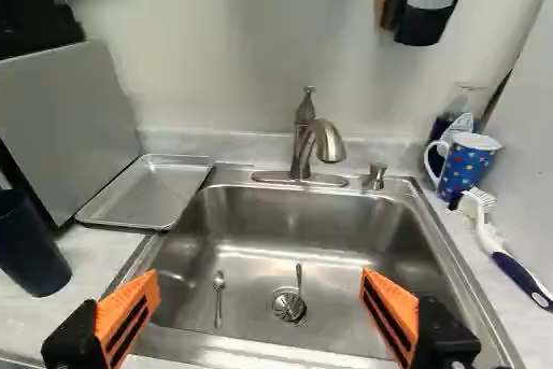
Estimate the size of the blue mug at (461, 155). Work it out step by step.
Physical span: about 10.0 cm
Edges: (453, 140), (476, 182)
Span in the image = sqrt((476 - 453)^2 + (182 - 140)^2) = 48 px
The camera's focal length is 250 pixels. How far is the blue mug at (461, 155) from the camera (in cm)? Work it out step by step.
Distance = focal length * physical span / span in the image = 250 * 10.0 / 48 = 52.1 cm
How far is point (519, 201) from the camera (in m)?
0.44
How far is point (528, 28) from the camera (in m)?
0.46
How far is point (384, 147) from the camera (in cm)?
65.1
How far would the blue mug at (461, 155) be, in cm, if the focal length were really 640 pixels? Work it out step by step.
Distance = focal length * physical span / span in the image = 640 * 10.0 / 48 = 133.3 cm
